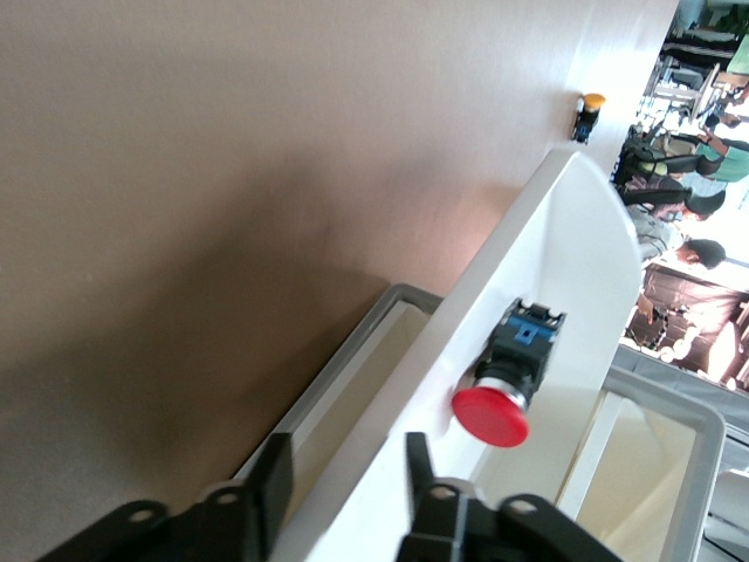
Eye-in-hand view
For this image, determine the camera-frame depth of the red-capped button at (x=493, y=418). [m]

0.225

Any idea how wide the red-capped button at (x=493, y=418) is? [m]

0.040

